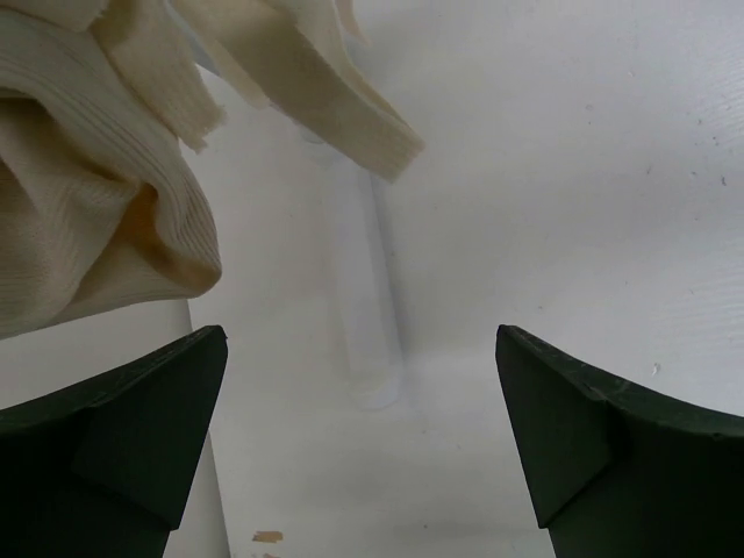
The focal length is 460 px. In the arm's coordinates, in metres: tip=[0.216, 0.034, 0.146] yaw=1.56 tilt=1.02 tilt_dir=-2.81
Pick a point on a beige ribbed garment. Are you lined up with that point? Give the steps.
Beige ribbed garment: at (107, 227)
Going straight down, the gripper lands at: (474, 320)
Offset right in the image ≈ 0.005 m (measured parallel to the ground, though from here the point appears left of the landing spot)
Offset up in the image ≈ 0.023 m
Image right, in the arm's axes = (cos(yaw), sin(yaw)) = (cos(1.56), sin(1.56)) = (0.011, 1.000)
Image up, in the arm's axes = (-sin(yaw), cos(yaw)) = (-1.000, 0.011)
Move = offset right * image right + offset up * image up = 0.005 * (0.011, 1.000) + 0.023 * (-1.000, 0.011) = (-0.023, 0.005) m
Target = tip + move = (0.216, 0.034) + (-0.023, 0.005) = (0.193, 0.039) m
Length of the move = sqrt((-0.023)^2 + 0.005^2) = 0.024 m
Lined up (within 0.02 m)? 0.024 >= 0.02, so no
